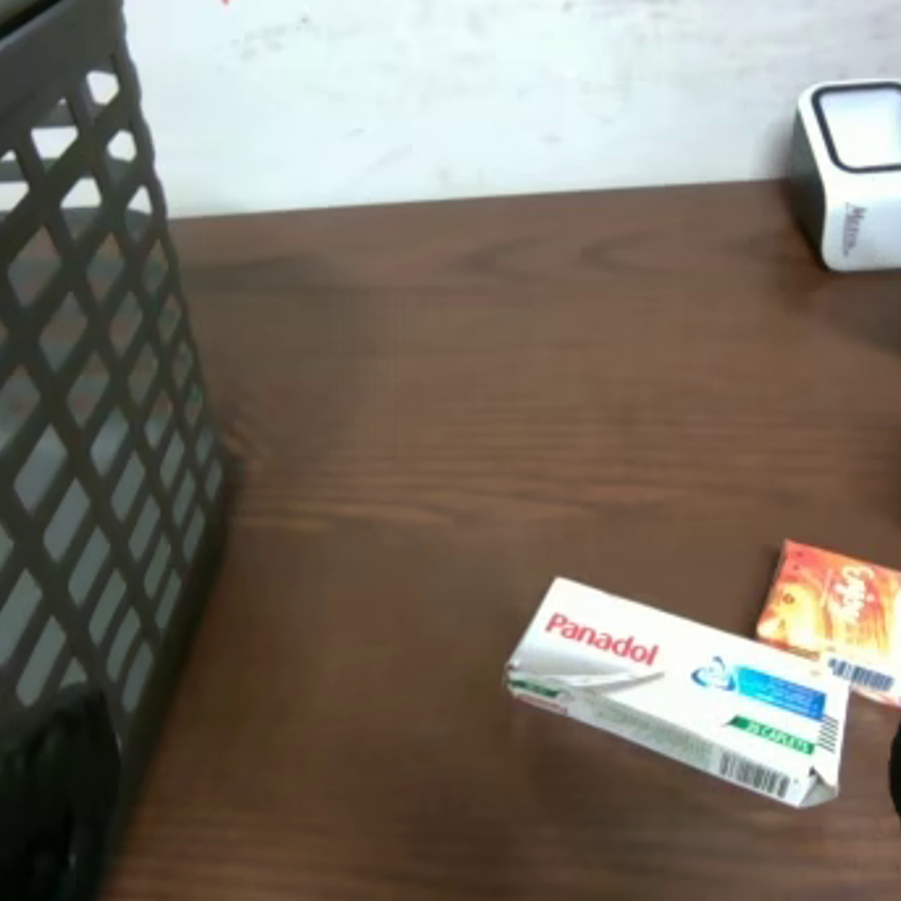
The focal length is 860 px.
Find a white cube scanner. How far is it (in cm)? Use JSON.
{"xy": [873, 174], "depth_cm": 53.7}
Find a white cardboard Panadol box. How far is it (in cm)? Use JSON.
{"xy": [697, 692], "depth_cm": 33.2}
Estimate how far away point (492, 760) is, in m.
0.343
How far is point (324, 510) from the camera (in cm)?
44.5
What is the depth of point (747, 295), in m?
0.556
